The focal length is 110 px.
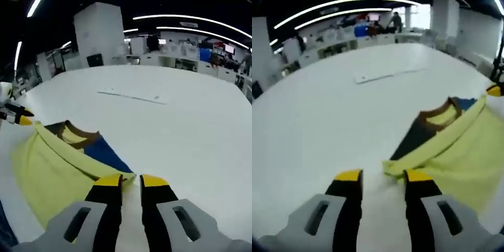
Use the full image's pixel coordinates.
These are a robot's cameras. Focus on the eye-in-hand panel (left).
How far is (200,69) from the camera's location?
1.484 m

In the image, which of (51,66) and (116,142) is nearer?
(116,142)

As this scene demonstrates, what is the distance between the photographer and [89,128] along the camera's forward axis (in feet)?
0.906

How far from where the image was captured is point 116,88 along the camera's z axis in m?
0.475

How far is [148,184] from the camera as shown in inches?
3.42

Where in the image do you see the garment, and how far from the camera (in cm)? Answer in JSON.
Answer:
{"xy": [49, 162], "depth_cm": 19.9}

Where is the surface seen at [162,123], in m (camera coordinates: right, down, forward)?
(0.087, -0.006, 0.259)

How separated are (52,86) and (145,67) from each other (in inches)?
32.94

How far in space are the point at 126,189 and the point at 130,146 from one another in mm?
89

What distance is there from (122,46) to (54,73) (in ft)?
15.959

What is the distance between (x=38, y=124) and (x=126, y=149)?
322mm

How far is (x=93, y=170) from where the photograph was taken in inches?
6.87

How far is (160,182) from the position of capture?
0.289 ft

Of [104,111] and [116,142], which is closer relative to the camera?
[116,142]

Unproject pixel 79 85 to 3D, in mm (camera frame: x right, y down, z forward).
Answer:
(-296, -250, 621)

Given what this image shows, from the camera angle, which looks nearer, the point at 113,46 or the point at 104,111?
the point at 104,111

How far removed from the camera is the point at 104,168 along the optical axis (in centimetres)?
17.4

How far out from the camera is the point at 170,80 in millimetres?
500
